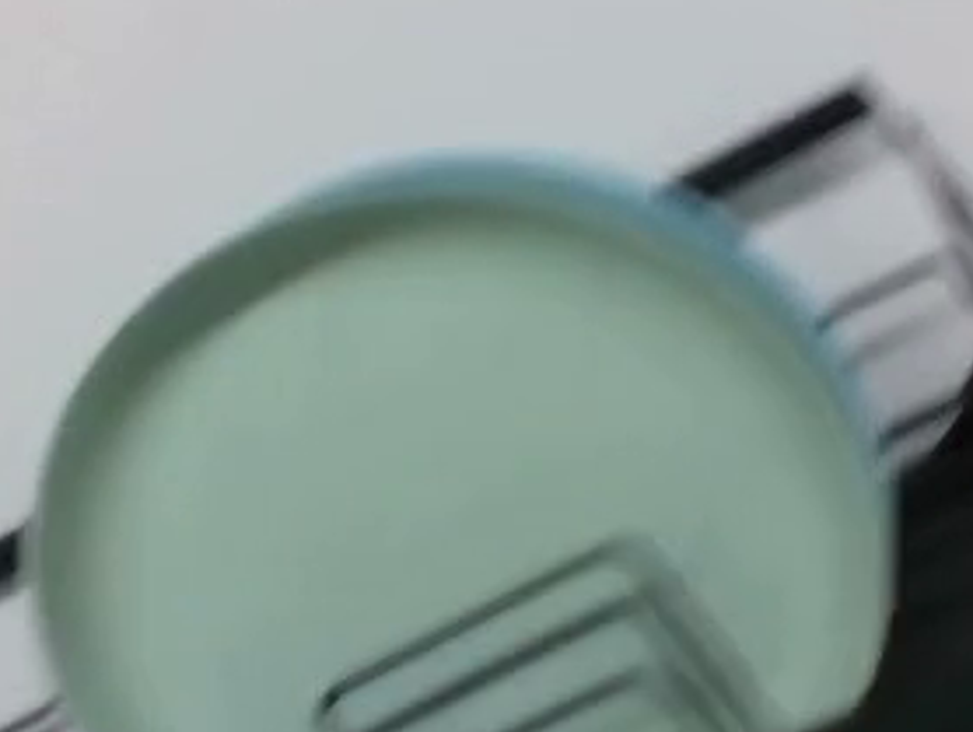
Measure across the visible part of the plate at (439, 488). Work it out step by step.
Physical size ≈ 19.2 cm
Edge pixels: (65, 697), (829, 340)
Apparent size = √((829 - 65)² + (697 - 340)²) = 843 px
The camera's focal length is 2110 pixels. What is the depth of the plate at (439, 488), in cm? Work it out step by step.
Distance from the camera = focal length × physical size / apparent size = 2110 × 19.2 / 843 = 48.1 cm
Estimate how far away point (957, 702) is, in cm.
30.6
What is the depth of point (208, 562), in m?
0.498
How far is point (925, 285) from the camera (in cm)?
56.5
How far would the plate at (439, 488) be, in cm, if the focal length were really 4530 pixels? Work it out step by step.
Distance from the camera = focal length × physical size / apparent size = 4530 × 19.2 / 843 = 103.2 cm
